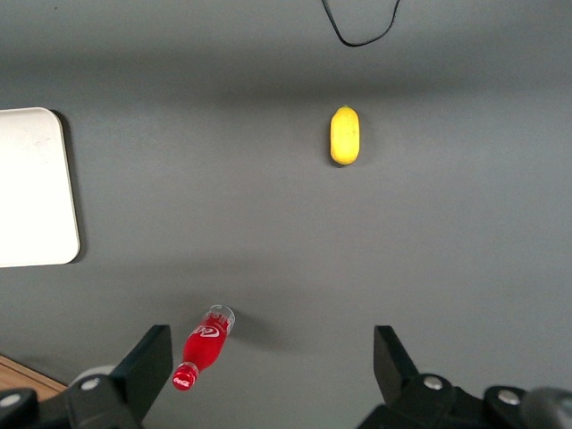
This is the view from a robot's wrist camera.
In this picture, how far from the camera is the point at (125, 60)? Use cm. Answer: 55.9cm
From this vantage point, how far off is the point at (489, 262)? Use cm. Answer: 58.6cm
Find the distance between the point at (199, 116) and the camera. Use cm. Answer: 56.6cm
Range to the point at (351, 311)? Use cm. Answer: 60.3cm
Distance from the point at (125, 60) to the point at (389, 300)? Use cm. Answer: 57.6cm
